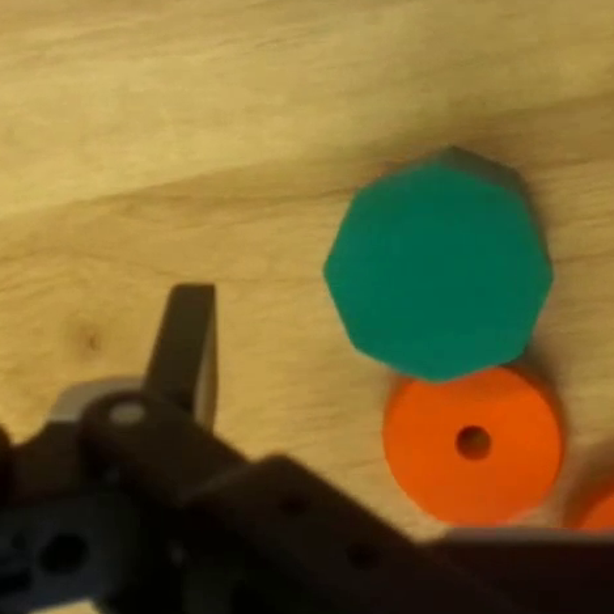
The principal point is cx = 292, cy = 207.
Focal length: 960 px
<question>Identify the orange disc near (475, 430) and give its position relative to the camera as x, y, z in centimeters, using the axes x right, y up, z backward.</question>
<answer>(3.9, -4.7, -20.1)</answer>
